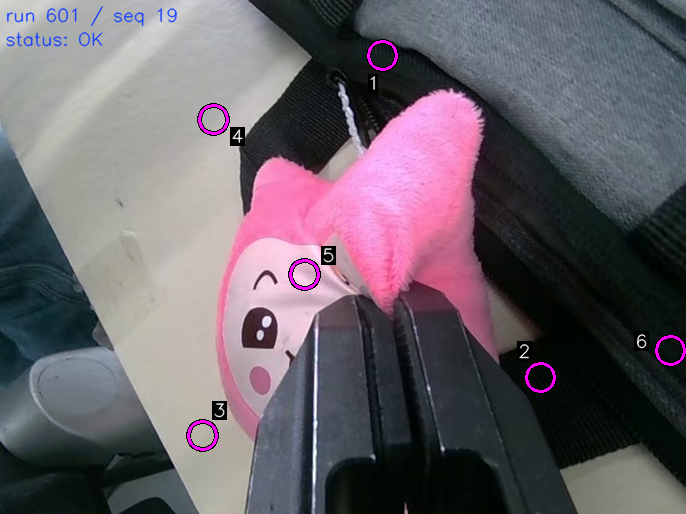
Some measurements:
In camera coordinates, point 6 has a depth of 104mm.
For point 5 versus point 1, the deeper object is point 1.
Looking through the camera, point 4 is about 209mm away.
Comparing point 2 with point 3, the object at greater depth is point 3.
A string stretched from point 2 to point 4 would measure 160mm.
